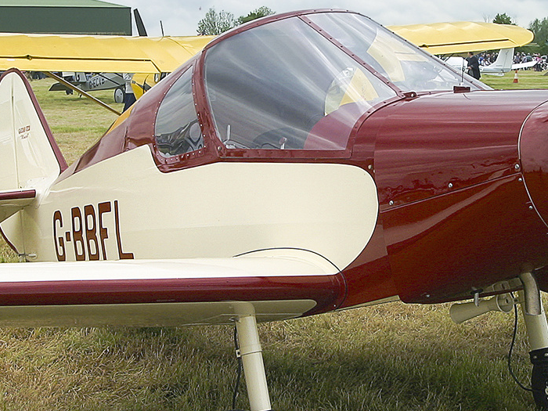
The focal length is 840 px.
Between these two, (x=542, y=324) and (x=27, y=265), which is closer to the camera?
(x=27, y=265)

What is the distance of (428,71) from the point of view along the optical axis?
3682mm

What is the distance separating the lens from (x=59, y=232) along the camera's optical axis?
5.10 m

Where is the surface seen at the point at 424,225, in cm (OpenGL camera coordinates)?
(55, -7, -300)

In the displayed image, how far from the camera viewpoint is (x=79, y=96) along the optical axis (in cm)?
3789

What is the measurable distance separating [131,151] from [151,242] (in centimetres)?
51

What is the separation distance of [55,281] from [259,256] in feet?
2.97

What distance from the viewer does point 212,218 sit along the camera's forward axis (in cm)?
372

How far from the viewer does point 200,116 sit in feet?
12.5

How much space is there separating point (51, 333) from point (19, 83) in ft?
6.90

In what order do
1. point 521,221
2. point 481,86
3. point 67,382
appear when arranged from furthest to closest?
point 67,382, point 481,86, point 521,221

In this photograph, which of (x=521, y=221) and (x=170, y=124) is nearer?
(x=521, y=221)

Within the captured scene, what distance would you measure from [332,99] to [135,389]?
2.20 metres

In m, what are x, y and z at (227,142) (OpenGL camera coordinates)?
(-0.20, 0.27, -3.67)

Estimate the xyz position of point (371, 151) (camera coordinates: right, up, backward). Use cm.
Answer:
(37, 20, -314)

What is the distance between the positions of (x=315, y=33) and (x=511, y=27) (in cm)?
1255

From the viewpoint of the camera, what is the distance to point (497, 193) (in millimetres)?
2813

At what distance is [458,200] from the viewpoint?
9.54ft

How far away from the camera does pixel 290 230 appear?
11.2 ft

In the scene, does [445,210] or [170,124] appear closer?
[445,210]

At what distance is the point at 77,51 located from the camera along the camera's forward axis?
13935 millimetres

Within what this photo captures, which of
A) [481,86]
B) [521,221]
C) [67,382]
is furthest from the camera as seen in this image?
[67,382]

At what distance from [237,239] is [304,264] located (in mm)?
473
